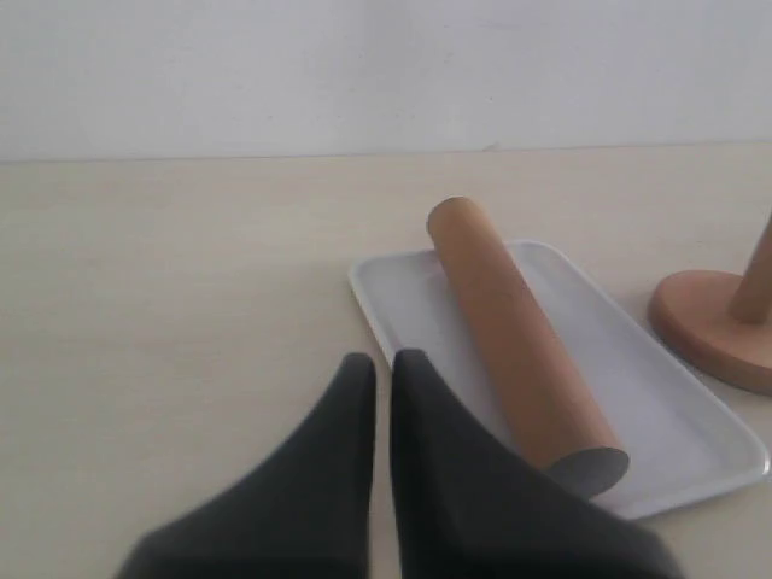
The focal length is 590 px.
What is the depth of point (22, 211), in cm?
52.5
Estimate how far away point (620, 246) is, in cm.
56.4
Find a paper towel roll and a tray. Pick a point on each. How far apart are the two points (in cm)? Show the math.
Paper towel roll: pixel (556, 421), depth ≈ 31.2 cm
Tray: pixel (692, 451), depth ≈ 35.5 cm
Gap across the image ≈ 9.7 cm
Depth gap = 35.5 − 31.2 = 4.3 cm
Straight-line distance = √(gap across the image² + depth gap²) = √(9.7² + 4.3²) = 10.6 cm
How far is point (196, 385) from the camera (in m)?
0.367
